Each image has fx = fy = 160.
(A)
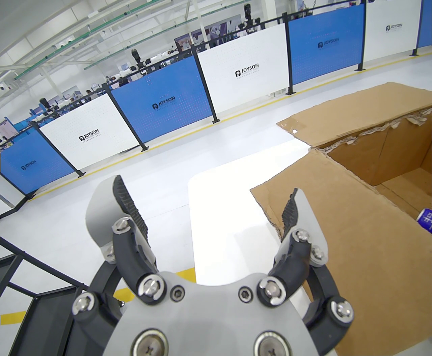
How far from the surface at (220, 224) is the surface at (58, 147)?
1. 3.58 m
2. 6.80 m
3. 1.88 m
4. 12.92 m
1
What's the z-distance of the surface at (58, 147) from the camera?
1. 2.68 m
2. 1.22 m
1
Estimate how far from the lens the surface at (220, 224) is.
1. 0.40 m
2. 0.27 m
1
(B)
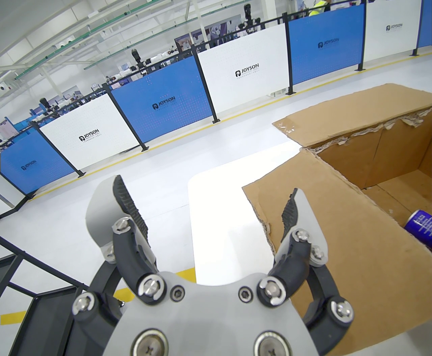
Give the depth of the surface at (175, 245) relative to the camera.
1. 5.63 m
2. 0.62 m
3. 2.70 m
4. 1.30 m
4
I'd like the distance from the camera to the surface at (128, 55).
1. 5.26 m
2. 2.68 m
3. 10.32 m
1
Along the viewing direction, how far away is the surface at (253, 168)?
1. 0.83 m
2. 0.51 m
2
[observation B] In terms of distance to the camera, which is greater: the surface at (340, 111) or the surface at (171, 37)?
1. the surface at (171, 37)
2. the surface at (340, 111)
1
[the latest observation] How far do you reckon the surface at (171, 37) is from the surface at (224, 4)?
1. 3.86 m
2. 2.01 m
2
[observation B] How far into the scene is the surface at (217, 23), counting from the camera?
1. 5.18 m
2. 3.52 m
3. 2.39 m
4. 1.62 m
1
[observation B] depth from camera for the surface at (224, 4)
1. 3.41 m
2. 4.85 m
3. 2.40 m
2
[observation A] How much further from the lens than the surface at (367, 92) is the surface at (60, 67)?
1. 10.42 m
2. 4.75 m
2
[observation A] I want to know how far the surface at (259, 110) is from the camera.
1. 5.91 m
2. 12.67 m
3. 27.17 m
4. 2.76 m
4
